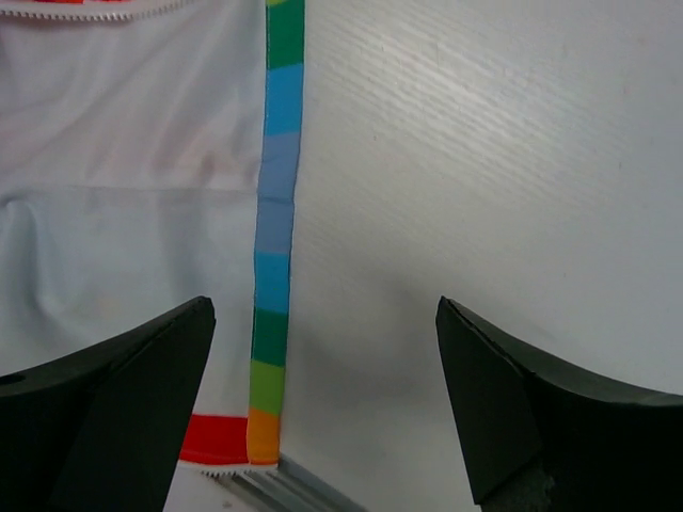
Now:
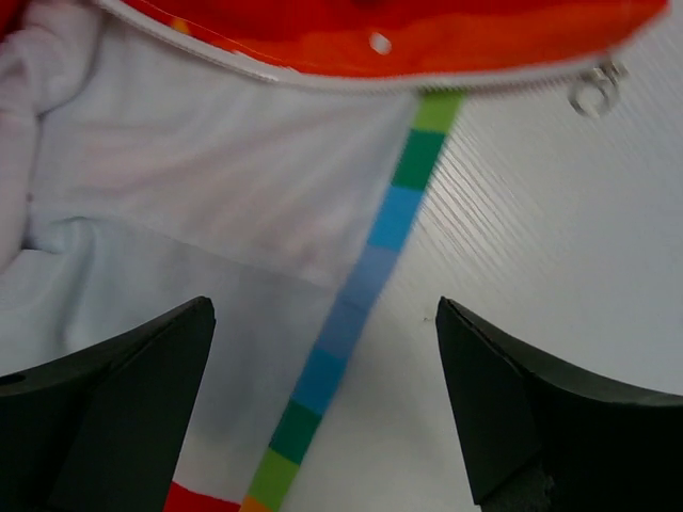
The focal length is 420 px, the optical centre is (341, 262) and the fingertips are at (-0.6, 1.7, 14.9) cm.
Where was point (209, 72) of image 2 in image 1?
[73, 31]
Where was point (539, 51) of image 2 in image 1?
out of view
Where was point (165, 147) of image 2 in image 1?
[62, 113]
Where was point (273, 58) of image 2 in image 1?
out of view
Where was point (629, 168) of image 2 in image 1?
out of view
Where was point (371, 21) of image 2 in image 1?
out of view
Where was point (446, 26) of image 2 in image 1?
out of view
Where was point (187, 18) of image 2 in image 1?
out of view
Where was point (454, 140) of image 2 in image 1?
[313, 0]
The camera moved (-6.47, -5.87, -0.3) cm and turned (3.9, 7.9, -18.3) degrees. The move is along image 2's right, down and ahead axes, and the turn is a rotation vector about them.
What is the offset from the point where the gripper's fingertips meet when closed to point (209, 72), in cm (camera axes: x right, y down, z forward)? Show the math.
Match in image 1: (73, 31)
Lens distortion: small
With the camera's turn undone = (73, 31) rotated by (-3.9, -7.9, 18.3) degrees = (88, -36)
Shift in x = 88 - 209 = -121 px
Pixels from centre = 88 - 341 = -253 px
Depth = (focal length * move right - pixels from centre * move ahead) / shift = (420 * (-6.47) - (-253) * (-0.3)) / (-121) = (-2717.4 - 75.9) / (-121) = -2793.3 / (-121) = 23.1 cm
Right of the camera: about -7.4 cm
Down from the camera: about -10.6 cm
From the fingertips = (right, down, depth) - fingertips = (-7.4, -10.6, 23.1) - (-0.6, 1.7, 14.9) = (-6.8, -12.3, 8.2) cm
Between the fingers? no
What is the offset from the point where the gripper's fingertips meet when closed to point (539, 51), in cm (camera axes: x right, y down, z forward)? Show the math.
Match in image 1: out of view, so can't triangulate
Depth by eye: about 21.0 cm
Right of the camera: about 10.0 cm
Down from the camera: about -10.7 cm
From the fingertips = (right, down, depth) - fingertips = (10.0, -10.7, 21.0) - (-0.6, 1.7, 14.9) = (10.6, -12.4, 6.1) cm
Between the fingers? no
